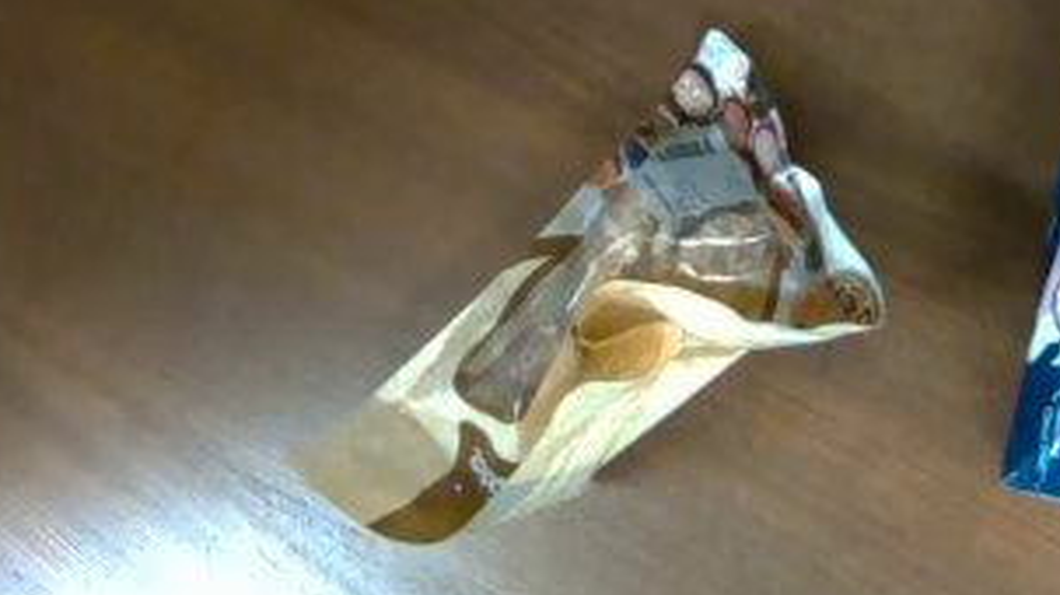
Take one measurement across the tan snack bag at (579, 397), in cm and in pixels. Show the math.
Real span ~ 17.2 cm
Edges: (439, 540), (800, 173)
Span in pixels = sqrt((800 - 439)**2 + (540 - 173)**2) = 515 px
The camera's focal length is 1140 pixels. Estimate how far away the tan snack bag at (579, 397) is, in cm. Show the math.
Distance = focal length * real span / span in pixels = 1140 * 17.2 / 515 = 38.1 cm
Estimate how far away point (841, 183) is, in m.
0.403
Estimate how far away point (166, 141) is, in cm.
50.9
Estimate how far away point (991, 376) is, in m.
0.381
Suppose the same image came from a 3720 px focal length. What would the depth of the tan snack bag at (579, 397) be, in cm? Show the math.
Distance = focal length * real span / span in pixels = 3720 * 17.2 / 515 = 124.2 cm
